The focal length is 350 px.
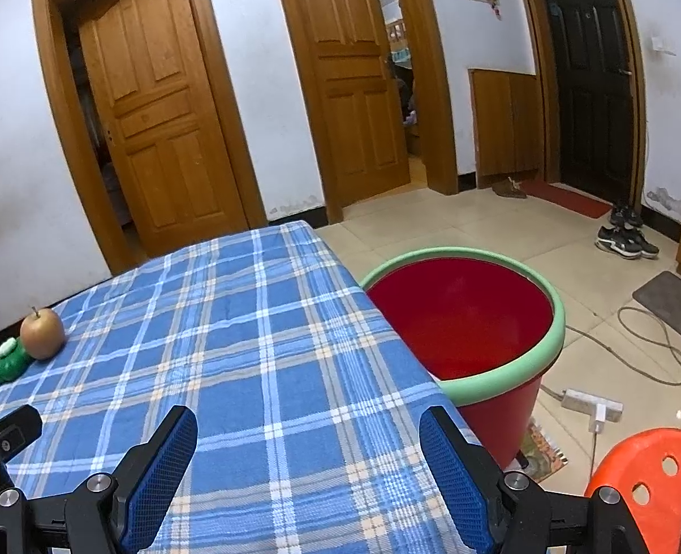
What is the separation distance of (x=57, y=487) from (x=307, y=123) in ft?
6.377

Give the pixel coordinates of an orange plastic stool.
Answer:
(659, 474)

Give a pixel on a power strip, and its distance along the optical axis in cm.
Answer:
[594, 403], 68.2 cm

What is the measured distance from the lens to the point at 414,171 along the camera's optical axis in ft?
9.608

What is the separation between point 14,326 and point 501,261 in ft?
8.613

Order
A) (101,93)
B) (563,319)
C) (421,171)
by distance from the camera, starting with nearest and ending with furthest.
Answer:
1. (563,319)
2. (101,93)
3. (421,171)

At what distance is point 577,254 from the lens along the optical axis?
1415mm

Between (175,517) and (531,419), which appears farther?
(531,419)

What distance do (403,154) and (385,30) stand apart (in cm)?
100.8

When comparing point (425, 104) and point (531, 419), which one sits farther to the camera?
point (425, 104)

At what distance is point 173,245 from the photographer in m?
2.156

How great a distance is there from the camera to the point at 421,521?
14.8 centimetres

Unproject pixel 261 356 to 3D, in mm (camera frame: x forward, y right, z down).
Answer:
(290, -68, 68)

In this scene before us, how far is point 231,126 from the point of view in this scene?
1.700 metres

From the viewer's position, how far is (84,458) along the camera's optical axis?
7.83 inches

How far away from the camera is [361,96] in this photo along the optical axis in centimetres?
218.2

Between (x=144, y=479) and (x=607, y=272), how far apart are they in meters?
1.733

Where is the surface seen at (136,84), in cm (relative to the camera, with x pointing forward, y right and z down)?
(163.4, -119.8, -123.2)

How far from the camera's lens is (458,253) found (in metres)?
0.435

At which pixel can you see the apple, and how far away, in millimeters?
[42,334], 320 millimeters
